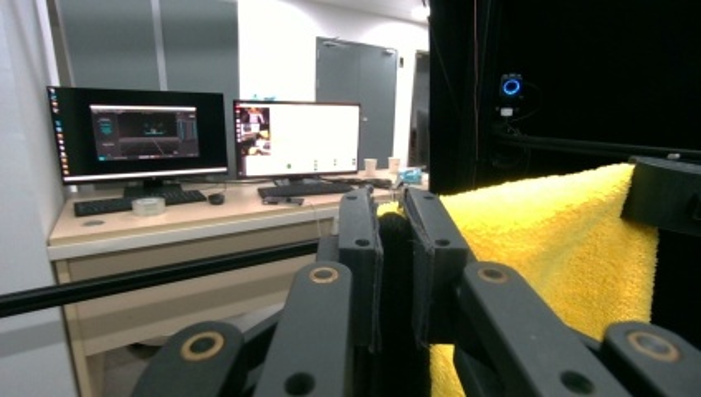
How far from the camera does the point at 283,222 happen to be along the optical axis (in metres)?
1.384

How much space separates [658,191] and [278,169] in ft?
5.378

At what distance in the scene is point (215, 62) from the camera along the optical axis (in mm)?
1695

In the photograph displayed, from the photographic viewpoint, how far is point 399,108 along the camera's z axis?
16.964ft

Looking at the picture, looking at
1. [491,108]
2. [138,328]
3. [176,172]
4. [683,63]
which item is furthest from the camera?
[176,172]

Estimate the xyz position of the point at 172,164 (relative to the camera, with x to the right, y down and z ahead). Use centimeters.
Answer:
(-75.3, -14.4, 151.0)

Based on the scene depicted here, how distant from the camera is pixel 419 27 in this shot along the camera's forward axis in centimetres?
504.1

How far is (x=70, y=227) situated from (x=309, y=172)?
0.975 m

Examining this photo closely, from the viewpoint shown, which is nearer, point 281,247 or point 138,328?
point 281,247

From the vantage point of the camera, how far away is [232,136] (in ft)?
5.326

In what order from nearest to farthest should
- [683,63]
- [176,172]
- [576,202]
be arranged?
[576,202], [683,63], [176,172]

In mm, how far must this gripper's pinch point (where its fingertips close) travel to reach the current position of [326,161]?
1703

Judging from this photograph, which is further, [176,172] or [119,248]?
[176,172]

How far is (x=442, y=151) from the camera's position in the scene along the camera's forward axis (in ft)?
4.587

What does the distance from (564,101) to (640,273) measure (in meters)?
1.294

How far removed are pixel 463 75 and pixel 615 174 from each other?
129.5 centimetres

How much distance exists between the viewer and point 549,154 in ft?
4.197

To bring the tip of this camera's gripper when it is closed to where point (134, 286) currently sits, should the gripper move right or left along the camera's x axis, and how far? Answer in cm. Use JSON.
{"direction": "left", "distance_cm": 53.9}

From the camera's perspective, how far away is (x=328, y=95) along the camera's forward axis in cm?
453.4

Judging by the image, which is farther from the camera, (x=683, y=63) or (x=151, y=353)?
(x=151, y=353)

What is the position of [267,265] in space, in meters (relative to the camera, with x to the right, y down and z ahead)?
(-0.334, 0.265, 1.425)

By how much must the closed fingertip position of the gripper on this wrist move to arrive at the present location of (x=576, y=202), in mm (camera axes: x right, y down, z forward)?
(70, -6, 12)

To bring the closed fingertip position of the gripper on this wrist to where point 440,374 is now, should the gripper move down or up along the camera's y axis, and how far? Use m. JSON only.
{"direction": "down", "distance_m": 0.035}

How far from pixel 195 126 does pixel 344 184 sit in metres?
0.715

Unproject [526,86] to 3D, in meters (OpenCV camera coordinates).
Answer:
(0.635, -0.405, 1.291)

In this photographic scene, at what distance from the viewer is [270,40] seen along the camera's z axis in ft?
13.061

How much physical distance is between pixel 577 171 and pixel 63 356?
1751 mm
